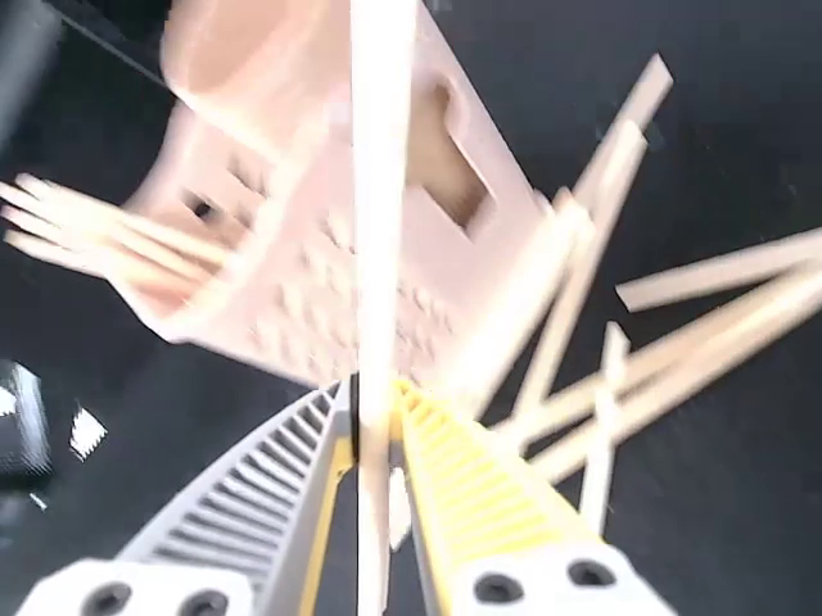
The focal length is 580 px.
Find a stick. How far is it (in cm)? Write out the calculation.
Location: (754, 263)
Endpoints: (718, 257), (726, 288)
Span in the image = sqrt((726 - 718)**2 + (288 - 257)**2) = 32 px
Real span ~ 1.5 cm
Distance from the camera = focal length * real span / span in the image = 580 * 1.5 / 32 = 27.2 cm
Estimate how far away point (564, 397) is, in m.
0.281
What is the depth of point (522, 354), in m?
0.302
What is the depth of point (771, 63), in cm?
29.2
